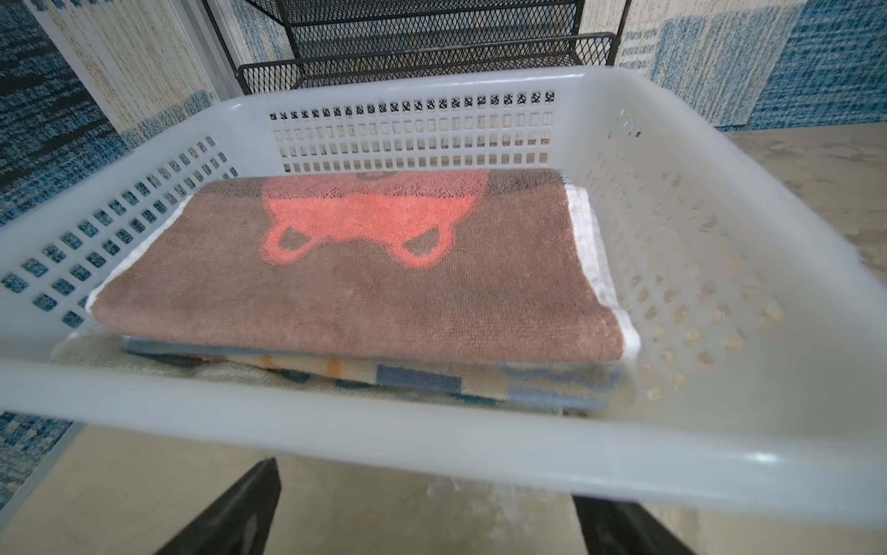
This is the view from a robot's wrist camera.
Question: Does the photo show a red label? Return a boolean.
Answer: False

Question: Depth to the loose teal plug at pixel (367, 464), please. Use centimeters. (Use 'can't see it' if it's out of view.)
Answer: can't see it

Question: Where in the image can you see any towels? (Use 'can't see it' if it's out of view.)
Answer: (365, 279)

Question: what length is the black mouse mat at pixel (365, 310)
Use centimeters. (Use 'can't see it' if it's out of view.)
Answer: can't see it

